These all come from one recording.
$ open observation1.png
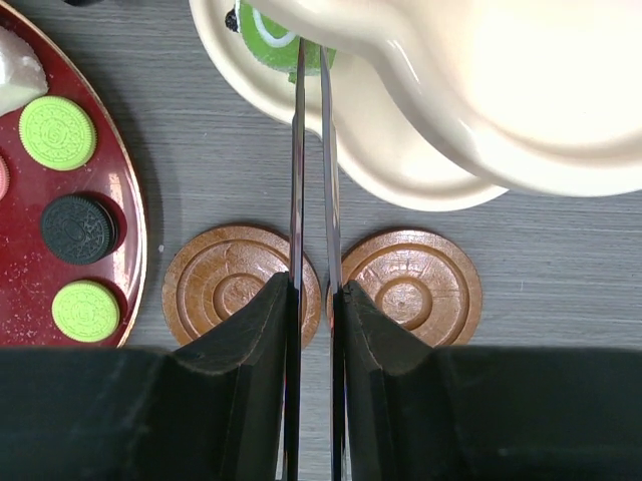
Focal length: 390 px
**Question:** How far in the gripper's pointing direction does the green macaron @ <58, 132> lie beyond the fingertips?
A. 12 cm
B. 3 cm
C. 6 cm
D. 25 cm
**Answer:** A. 12 cm

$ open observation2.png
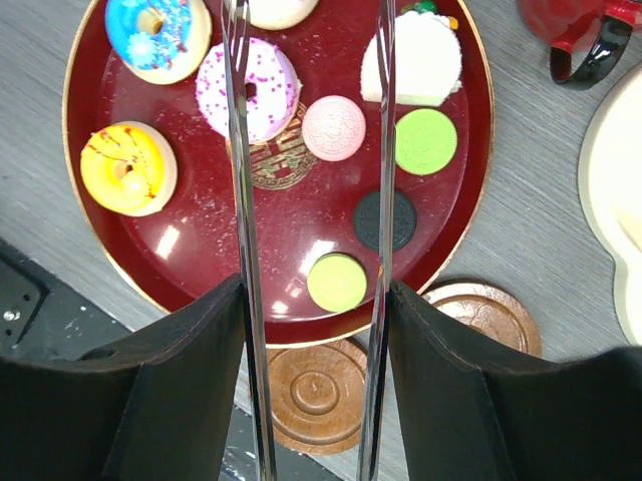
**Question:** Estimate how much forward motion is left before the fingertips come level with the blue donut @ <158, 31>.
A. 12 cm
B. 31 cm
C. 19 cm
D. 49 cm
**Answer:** C. 19 cm

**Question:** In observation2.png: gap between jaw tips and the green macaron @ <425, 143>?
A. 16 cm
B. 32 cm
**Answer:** A. 16 cm

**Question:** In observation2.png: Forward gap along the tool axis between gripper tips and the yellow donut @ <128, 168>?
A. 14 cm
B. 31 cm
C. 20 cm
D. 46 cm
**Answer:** A. 14 cm

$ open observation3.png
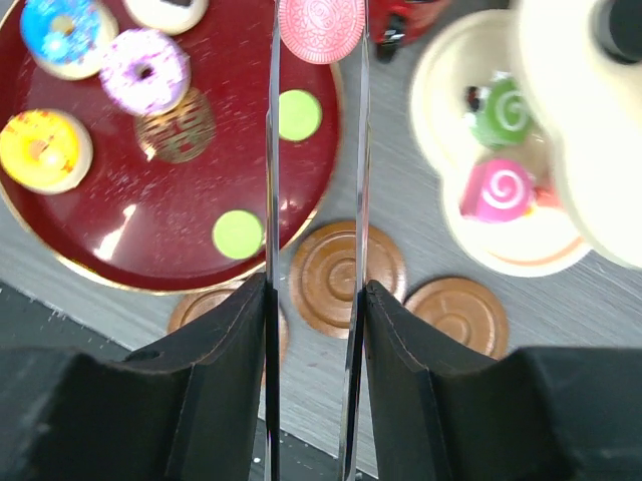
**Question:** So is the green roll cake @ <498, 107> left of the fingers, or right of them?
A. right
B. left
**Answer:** A. right

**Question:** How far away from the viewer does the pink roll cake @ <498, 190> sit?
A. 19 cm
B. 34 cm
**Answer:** B. 34 cm

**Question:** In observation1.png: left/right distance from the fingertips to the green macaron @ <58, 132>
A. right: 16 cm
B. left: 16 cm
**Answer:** B. left: 16 cm

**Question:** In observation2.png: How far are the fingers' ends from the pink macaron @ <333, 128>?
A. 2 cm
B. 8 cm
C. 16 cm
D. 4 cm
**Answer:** C. 16 cm

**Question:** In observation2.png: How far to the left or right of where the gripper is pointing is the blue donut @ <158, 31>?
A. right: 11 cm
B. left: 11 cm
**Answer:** B. left: 11 cm

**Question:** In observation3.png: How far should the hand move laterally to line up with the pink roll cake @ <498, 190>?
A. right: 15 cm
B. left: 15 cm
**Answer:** A. right: 15 cm

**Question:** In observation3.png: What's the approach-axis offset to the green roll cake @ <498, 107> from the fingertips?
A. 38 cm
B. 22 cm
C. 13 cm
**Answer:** B. 22 cm

